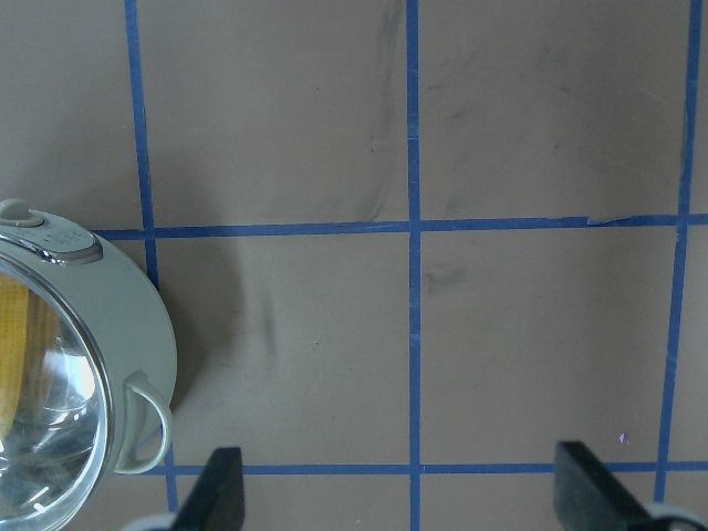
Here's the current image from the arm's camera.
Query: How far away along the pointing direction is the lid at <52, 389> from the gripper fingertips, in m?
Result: 0.282
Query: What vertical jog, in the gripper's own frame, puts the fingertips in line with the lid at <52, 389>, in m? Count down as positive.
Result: 0.077
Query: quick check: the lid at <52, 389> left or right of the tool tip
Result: left
